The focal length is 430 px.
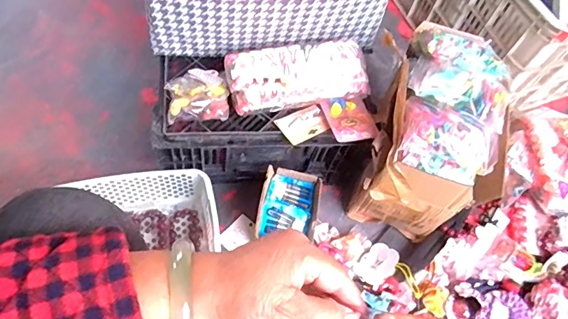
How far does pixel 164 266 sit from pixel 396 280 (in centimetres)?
61.9

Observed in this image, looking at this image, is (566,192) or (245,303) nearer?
(245,303)

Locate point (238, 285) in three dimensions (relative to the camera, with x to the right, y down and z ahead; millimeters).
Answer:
(-27, 76, 257)

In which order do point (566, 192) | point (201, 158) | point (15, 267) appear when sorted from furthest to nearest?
point (566, 192)
point (201, 158)
point (15, 267)

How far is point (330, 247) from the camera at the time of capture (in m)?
0.806

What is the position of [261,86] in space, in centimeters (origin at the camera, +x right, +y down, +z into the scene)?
(-3.5, -11.6, 68.3)

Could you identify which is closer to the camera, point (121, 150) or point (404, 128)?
point (404, 128)

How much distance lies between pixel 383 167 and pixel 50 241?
503mm

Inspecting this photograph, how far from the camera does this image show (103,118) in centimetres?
92.4

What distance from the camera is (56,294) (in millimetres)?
242

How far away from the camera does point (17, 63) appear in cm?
96.6

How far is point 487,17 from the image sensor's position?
92.4 centimetres

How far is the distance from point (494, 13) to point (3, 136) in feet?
3.466

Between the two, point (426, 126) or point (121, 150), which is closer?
point (426, 126)

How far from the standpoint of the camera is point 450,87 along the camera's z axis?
64.1 cm

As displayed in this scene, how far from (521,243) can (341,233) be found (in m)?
0.377

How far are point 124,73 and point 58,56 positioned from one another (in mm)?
162

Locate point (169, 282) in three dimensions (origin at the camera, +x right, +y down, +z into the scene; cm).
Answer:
(-7.0, 7.5, 26.4)

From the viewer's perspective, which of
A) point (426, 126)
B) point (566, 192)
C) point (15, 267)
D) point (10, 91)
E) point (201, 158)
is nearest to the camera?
point (15, 267)

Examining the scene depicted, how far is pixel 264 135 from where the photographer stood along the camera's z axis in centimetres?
71.9

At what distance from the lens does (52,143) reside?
0.894m

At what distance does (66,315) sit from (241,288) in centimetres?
9.8

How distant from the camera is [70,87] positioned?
95.7 centimetres
